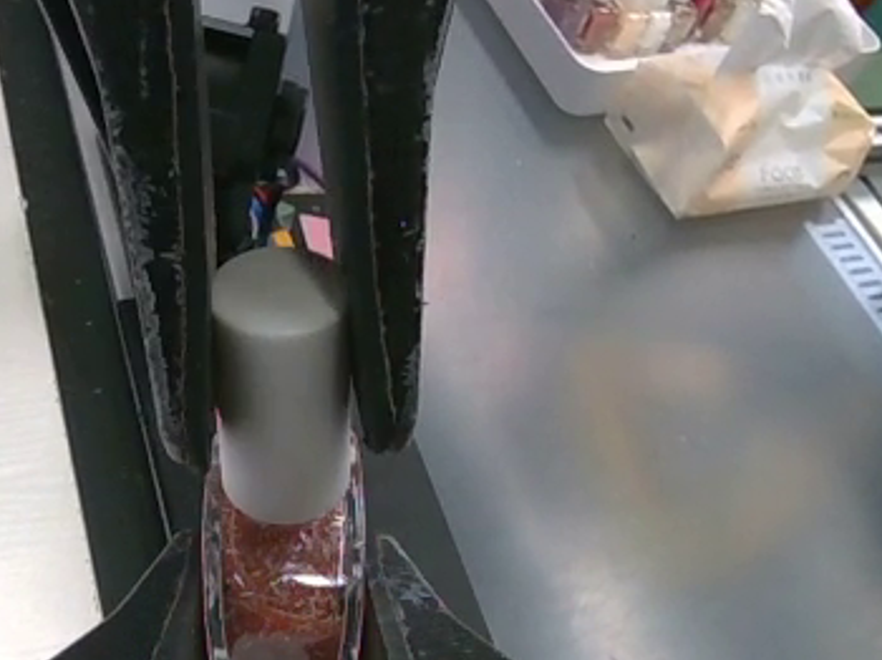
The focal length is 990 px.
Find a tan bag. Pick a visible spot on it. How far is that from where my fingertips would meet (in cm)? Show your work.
Where the fingertips would meet: at (287, 557), depth ~ 14.9 cm
Tan bag: at (772, 137), depth ~ 61.8 cm
Forward = object depth - fingertip depth = 61.8 - 14.9 = 46.9 cm
Right of the fingertips ~ 30.0 cm
Down from the fingertips ~ -21.0 cm
Total distance = sqrt(forward**2 + right**2 + down**2) = sqrt(46.9**2 + 30.0**2 + (-21.0)**2) = 59.5 cm
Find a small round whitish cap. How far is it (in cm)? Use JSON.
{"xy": [278, 295], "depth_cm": 10.7}
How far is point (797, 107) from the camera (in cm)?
61.9
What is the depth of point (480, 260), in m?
0.581
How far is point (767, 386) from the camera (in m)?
0.570
